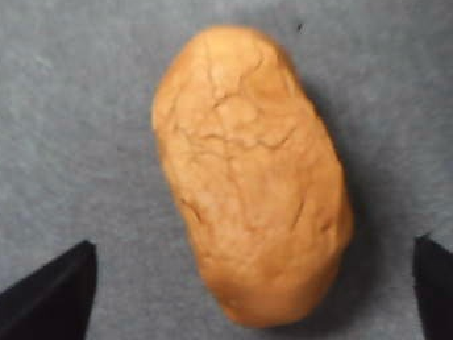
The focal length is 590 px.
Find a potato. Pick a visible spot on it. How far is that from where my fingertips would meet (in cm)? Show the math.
Where the fingertips would meet: at (258, 259), depth ~ 12.3 cm
Potato: at (253, 171), depth ~ 15.9 cm
Forward = object depth - fingertip depth = 15.9 - 12.3 = 3.6 cm
Right of the fingertips ~ -0.1 cm
Down from the fingertips ~ -1.5 cm
Straight-line distance = sqrt(forward**2 + right**2 + down**2) = sqrt(3.6**2 + (-0.1)**2 + (-1.5)**2) = 3.9 cm
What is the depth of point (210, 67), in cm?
16.9
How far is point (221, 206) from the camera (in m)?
0.157
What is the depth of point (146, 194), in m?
0.204
